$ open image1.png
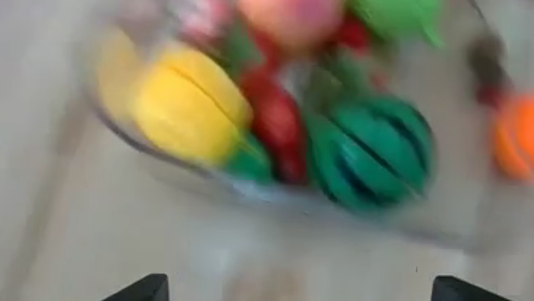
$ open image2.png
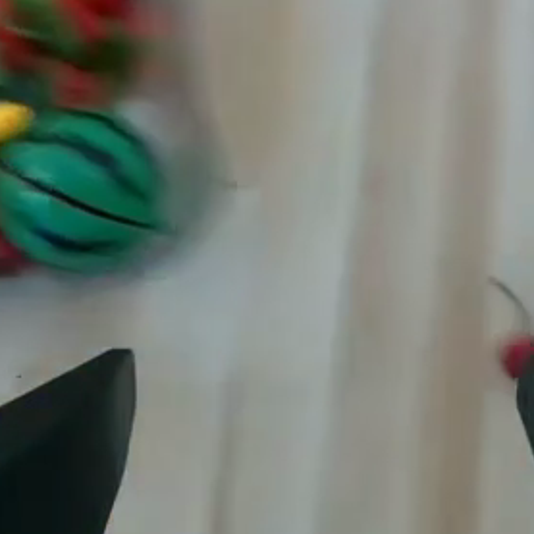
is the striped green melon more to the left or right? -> left
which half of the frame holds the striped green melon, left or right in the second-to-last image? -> right
